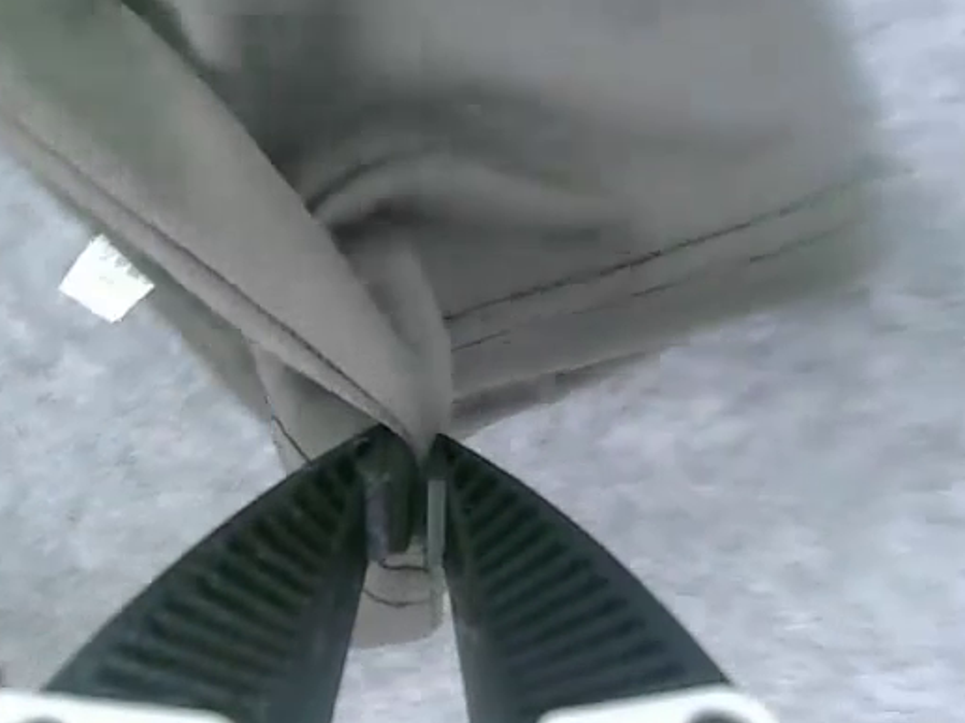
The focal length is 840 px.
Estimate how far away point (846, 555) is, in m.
0.222
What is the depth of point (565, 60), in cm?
15.7
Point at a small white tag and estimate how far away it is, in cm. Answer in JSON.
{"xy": [103, 281], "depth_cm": 19.4}
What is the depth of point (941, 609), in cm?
23.0
